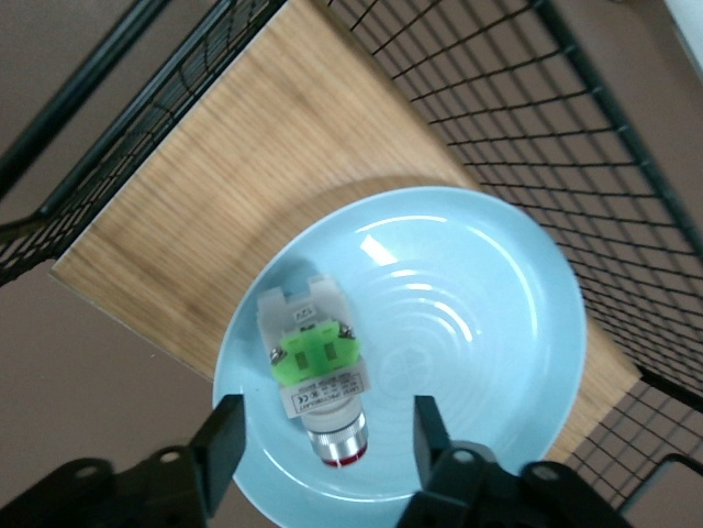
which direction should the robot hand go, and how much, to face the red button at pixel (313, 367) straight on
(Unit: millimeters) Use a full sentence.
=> For a straight-on approach to the red button at pixel (313, 367), shift the end effector 6 millimeters left and 24 millimeters up.
